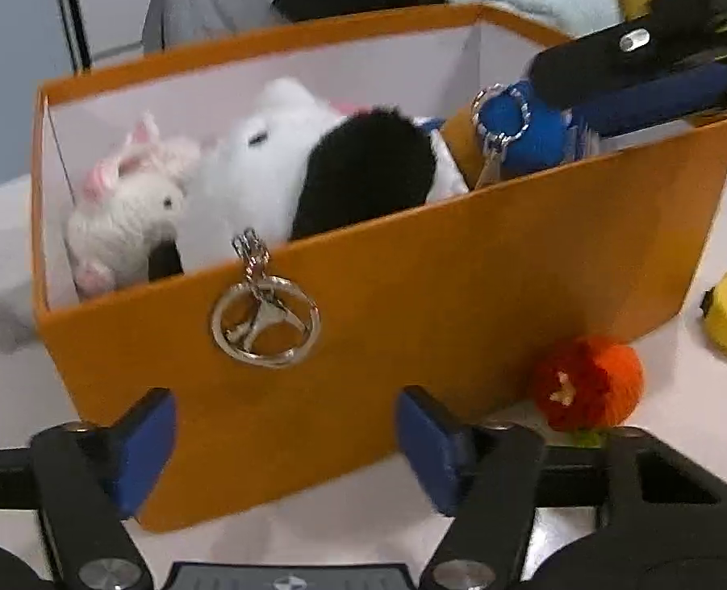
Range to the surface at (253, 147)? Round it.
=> 17 centimeters.
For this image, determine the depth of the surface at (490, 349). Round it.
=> 22 centimeters.
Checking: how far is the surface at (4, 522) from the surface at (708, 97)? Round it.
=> 31 centimeters.
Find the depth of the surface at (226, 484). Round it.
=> 20 centimeters.
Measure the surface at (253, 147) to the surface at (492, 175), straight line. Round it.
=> 13 centimeters.
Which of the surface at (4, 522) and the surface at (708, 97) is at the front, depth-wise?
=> The surface at (708, 97).
